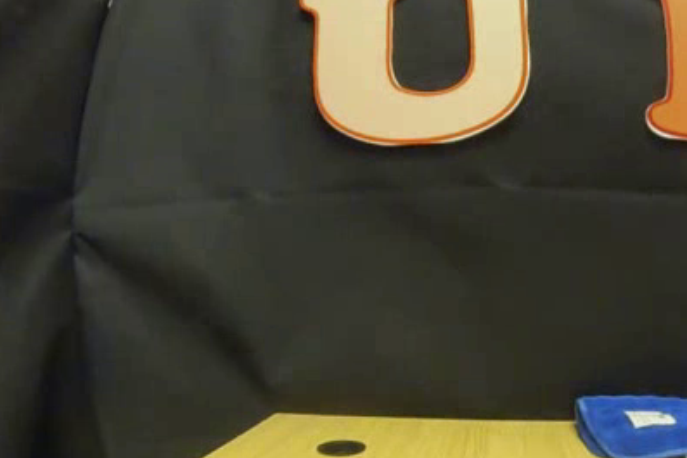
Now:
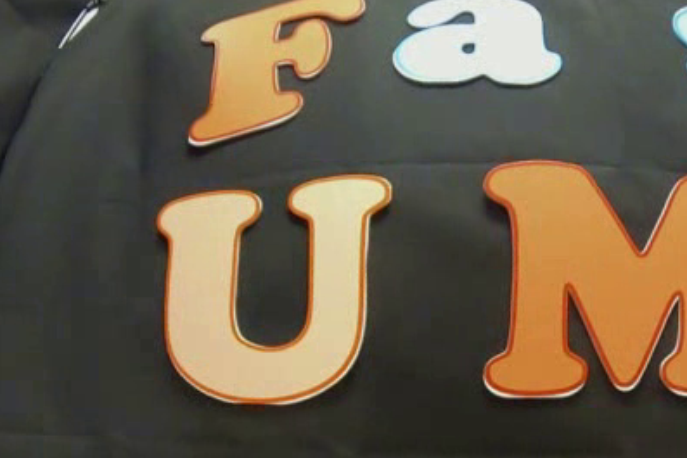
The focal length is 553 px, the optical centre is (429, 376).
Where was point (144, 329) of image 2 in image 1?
[289, 93]
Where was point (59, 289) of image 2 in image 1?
[195, 66]
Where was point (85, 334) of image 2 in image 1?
[226, 104]
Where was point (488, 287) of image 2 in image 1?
[643, 49]
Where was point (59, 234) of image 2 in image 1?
[190, 19]
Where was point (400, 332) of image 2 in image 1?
[561, 82]
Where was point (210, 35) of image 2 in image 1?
out of view
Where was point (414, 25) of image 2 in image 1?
out of view
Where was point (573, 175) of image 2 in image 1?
out of view
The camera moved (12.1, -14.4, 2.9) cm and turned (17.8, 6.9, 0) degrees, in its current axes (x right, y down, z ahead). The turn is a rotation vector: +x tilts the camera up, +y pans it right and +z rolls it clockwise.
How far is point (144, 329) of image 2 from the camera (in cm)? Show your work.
Same point in image 1: (289, 93)
Lens distortion: too large to triangulate
Depth by eye ≈ 67.5 cm
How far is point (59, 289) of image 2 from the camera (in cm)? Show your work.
Same point in image 1: (195, 66)
Lens distortion: too large to triangulate
Depth by eye ≈ 64.4 cm
